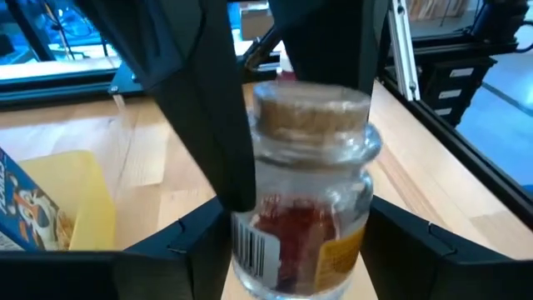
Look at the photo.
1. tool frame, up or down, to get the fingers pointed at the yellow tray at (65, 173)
down
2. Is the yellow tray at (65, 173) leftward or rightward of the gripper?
left
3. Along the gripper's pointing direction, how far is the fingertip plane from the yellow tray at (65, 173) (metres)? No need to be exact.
0.11
